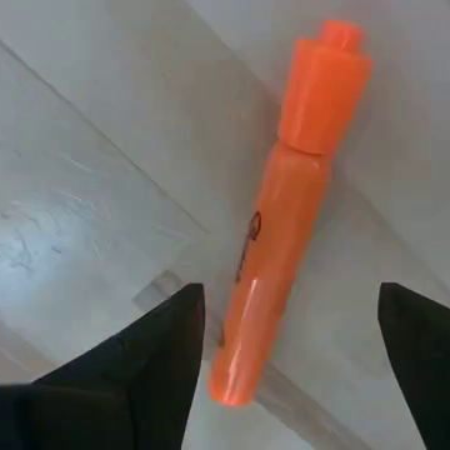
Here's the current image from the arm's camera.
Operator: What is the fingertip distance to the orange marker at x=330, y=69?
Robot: The gap is 5.7cm.
